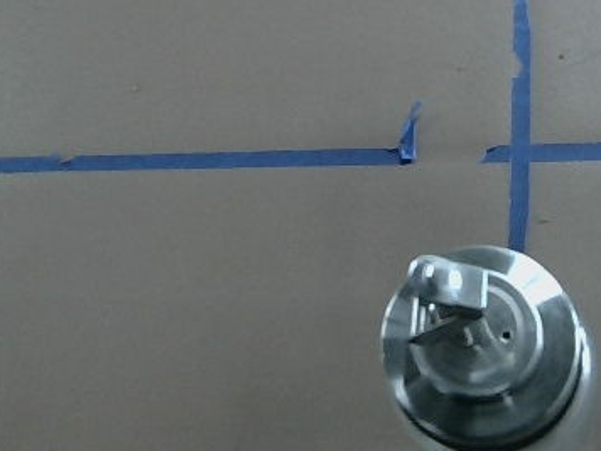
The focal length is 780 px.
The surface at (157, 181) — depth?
The surface at (157, 181) sits 44.6 centimetres from the camera.
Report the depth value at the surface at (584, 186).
The z-distance from the camera to the surface at (584, 186) is 37.2 centimetres.
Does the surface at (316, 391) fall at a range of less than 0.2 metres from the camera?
No.
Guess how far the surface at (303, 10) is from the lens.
The range from the camera to the surface at (303, 10) is 46.3 centimetres.
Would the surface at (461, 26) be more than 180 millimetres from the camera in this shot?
Yes.
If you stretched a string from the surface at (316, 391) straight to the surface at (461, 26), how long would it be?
Straight-line distance, the surface at (316, 391) to the surface at (461, 26): 21.4 centimetres.
